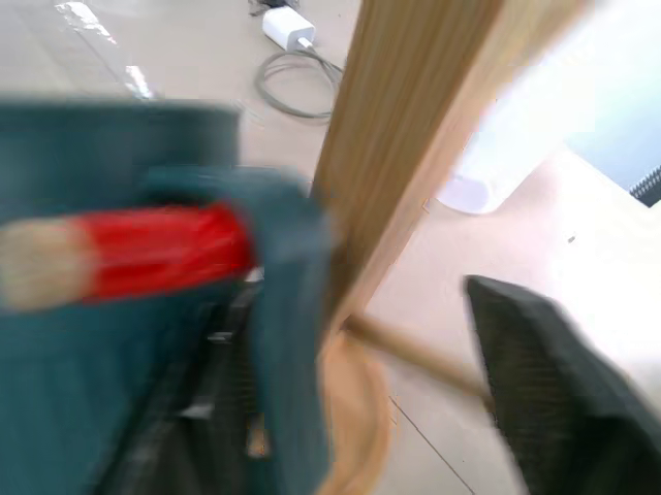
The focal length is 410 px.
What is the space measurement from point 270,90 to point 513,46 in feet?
1.149

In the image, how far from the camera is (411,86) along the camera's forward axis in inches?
2.56

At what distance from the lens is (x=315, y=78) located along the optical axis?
1.356 ft

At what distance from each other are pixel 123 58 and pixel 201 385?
1.282 feet

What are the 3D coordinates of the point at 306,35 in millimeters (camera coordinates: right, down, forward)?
(-20, -215, 407)

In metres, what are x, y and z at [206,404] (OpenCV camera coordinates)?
(-0.017, 0.023, 0.059)

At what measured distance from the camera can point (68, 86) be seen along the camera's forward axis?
325 millimetres

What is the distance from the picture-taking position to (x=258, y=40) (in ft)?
1.401

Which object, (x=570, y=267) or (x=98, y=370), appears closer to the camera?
(x=98, y=370)

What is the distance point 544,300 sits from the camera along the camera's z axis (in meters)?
0.076

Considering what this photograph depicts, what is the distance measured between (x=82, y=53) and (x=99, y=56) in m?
0.014

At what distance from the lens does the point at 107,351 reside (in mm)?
77

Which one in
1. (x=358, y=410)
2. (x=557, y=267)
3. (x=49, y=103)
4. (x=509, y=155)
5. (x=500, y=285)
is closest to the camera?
(x=49, y=103)

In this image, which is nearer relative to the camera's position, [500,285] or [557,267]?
[500,285]

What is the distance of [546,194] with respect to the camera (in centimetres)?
40.6

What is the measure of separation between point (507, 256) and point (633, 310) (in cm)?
11.7

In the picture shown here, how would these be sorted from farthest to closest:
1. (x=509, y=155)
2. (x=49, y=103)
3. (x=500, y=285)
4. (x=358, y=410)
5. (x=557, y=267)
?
(x=557, y=267), (x=509, y=155), (x=358, y=410), (x=500, y=285), (x=49, y=103)

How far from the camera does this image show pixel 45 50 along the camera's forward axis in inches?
13.50

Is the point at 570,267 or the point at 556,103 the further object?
the point at 570,267

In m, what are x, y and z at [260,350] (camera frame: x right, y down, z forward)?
(-0.012, 0.018, 0.072)

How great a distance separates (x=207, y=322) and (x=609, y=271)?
401 millimetres

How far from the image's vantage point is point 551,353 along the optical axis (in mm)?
67

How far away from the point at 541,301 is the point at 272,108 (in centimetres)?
34.1
